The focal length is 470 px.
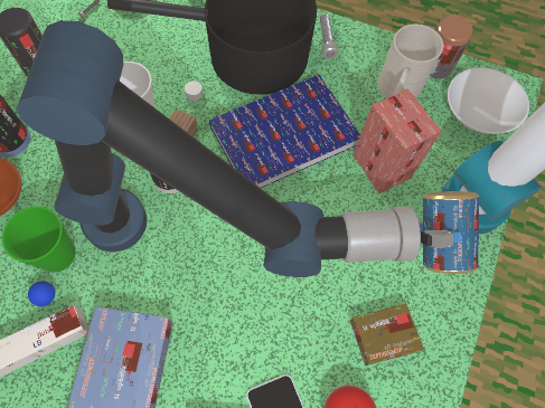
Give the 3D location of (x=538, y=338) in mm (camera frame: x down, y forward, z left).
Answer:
(423, 1531, -835)

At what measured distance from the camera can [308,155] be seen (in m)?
0.839

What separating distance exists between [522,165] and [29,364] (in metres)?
0.766

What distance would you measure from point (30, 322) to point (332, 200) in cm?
53.2

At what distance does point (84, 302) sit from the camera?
2.418 feet

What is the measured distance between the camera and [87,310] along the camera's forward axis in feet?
2.401

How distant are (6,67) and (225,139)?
0.478 meters

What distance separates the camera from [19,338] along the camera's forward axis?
0.671 meters

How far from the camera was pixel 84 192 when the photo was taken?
615mm

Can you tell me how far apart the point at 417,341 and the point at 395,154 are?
280 millimetres

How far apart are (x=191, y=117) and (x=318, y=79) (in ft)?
0.826

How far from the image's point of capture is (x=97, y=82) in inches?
17.09

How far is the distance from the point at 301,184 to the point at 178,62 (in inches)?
14.15

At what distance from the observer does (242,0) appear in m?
0.946

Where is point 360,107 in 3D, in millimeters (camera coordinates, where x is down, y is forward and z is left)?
(-181, 913, -166)

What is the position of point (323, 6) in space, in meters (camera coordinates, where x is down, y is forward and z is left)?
(-0.850, 2.087, -0.219)

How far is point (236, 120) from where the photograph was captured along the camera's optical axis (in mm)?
864

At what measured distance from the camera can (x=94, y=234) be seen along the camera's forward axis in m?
0.749
